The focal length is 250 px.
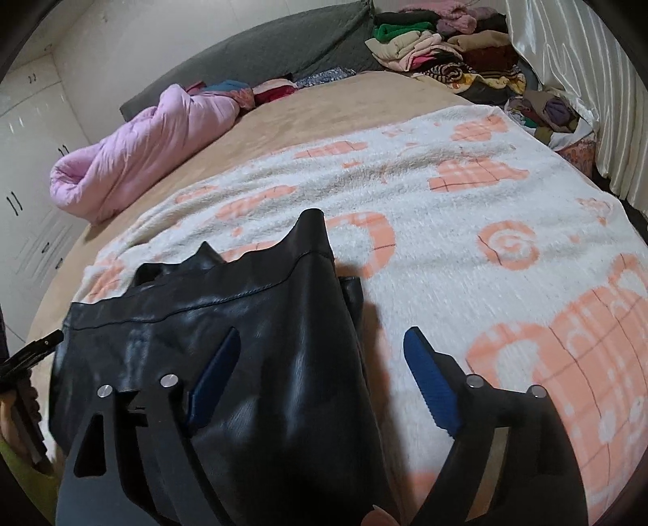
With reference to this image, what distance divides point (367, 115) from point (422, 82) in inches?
19.73

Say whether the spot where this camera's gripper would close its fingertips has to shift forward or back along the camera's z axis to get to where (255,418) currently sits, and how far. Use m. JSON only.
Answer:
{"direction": "back", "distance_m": 0.021}

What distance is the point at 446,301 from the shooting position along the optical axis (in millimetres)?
172

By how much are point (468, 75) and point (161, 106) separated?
1.472m

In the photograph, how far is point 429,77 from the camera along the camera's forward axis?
0.927 metres

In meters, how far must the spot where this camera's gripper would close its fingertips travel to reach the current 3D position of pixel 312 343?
0.015

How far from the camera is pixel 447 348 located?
0.486 feet

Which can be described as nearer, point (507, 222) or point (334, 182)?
point (507, 222)

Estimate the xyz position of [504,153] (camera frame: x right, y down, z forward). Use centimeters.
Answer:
(27.4, -16.9, 27.2)

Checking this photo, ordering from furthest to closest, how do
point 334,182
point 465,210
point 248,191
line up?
point 248,191 → point 334,182 → point 465,210

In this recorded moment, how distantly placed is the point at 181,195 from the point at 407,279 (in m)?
0.487

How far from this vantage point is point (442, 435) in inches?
4.37

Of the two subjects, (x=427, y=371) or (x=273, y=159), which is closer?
(x=427, y=371)

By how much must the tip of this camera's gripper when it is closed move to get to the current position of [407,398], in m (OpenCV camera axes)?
(0.053, 0.048, 0.007)

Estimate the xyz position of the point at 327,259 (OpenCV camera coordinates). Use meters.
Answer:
(0.003, -0.004, 0.158)

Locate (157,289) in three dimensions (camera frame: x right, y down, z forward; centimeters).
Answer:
(-17.5, 2.5, 22.2)

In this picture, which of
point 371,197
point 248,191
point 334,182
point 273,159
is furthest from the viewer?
point 273,159

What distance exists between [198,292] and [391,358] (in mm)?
166

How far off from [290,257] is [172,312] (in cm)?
12.7

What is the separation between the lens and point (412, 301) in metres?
0.182

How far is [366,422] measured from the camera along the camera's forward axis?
9.4 centimetres

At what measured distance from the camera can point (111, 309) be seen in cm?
23.2

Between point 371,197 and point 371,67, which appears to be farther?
point 371,67

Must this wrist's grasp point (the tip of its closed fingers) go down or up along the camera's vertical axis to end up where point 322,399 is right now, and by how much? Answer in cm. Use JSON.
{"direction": "down", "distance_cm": 2.3}

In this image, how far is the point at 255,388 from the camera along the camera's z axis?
0.121 metres

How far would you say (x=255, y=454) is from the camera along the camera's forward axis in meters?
0.093

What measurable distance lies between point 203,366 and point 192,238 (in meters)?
0.310
